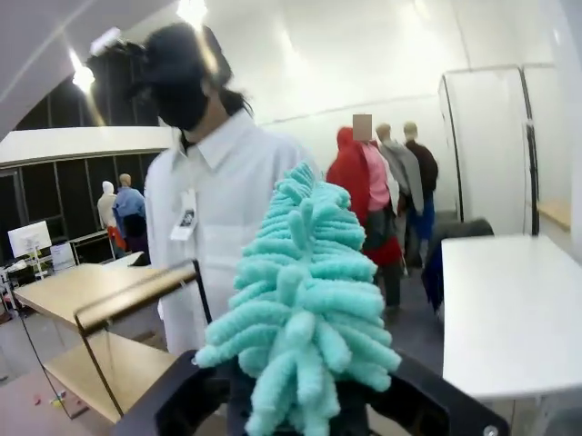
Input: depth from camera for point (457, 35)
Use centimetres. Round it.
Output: 407 centimetres
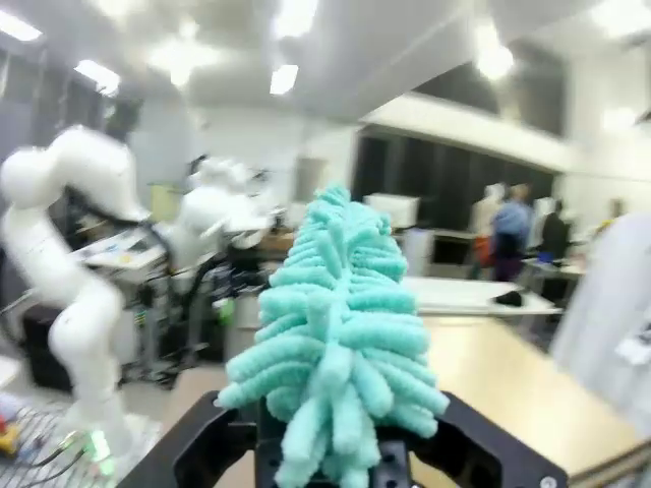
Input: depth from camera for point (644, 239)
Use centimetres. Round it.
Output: 44 centimetres
